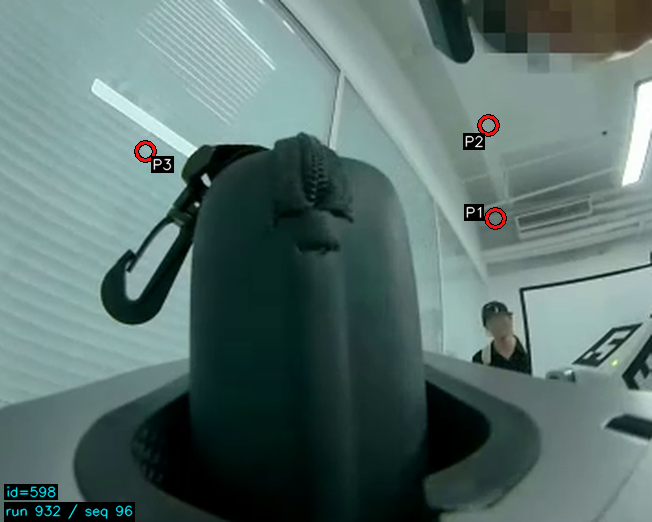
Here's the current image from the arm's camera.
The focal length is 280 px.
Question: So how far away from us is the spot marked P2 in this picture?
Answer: 2.18 m

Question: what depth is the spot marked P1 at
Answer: 3.36 m

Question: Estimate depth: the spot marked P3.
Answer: 0.39 m

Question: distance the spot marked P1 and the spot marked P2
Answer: 1.57 m

